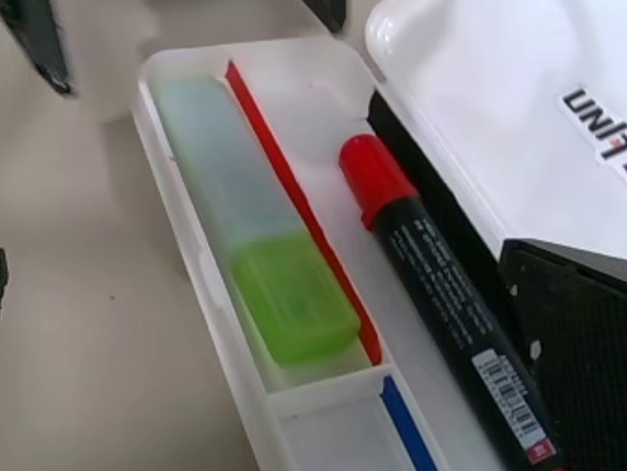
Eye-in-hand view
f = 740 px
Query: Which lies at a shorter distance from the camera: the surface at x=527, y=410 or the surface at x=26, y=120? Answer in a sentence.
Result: Comparing the surface at x=527, y=410 with the surface at x=26, y=120, the nearer to the camera is the surface at x=527, y=410.
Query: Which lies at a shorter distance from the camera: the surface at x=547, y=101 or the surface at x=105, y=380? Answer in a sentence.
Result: Comparing the surface at x=547, y=101 with the surface at x=105, y=380, the nearer to the camera is the surface at x=105, y=380.
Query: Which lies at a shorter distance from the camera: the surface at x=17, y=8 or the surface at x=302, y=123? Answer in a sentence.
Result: Comparing the surface at x=17, y=8 with the surface at x=302, y=123, the nearer to the camera is the surface at x=17, y=8.
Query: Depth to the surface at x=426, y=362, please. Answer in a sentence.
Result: The z-distance from the camera to the surface at x=426, y=362 is 23.2cm.
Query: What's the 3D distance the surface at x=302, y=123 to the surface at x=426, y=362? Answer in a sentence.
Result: The distance from the surface at x=302, y=123 to the surface at x=426, y=362 is 10.7cm.
